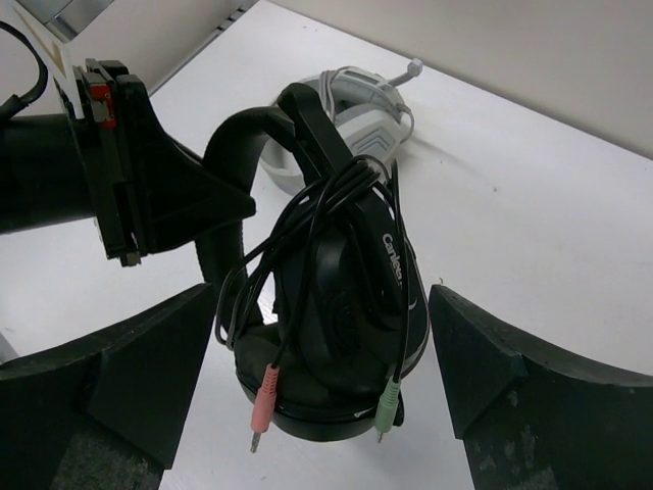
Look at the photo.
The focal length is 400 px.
**Question:** Left or right of the claw is the red plug at (266, 395)?
**Answer:** left

**Question:** I need to know whether the green plug at (389, 402) is less than 5.4 in from the hand's fingertips. Reply YES or NO.
**Answer:** YES

**Question:** Please say distance from gripper finger tip until the headphones at (363, 102). [inches]
**Answer:** 16.1

